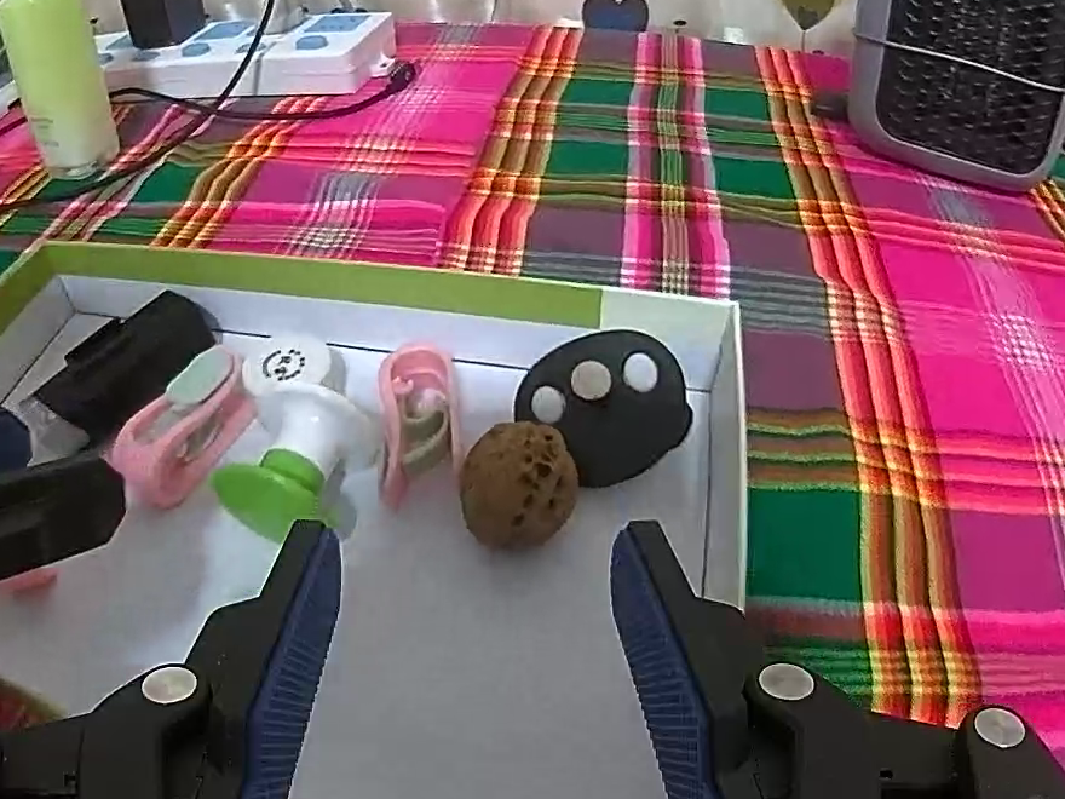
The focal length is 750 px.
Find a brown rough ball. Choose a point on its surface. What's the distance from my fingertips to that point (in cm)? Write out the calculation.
Where the fingertips would meet: pixel (475, 559), depth ≈ 12.9 cm
Brown rough ball: pixel (518, 478), depth ≈ 16.6 cm
Forward = object depth - fingertip depth = 16.6 - 12.9 = 3.7 cm
Right of the fingertips ≈ 1.0 cm
Down from the fingertips ≈ -0.8 cm
Distance = √(forward² + right² + down²) = √(3.7² + 1.0² + (-0.8)²) = 3.9 cm
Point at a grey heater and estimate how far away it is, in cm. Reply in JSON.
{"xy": [974, 7], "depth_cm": 24.6}
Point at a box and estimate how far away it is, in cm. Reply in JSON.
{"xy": [477, 713], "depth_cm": 15.1}
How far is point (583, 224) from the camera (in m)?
0.282
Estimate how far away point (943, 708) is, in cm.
13.5
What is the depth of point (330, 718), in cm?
15.2
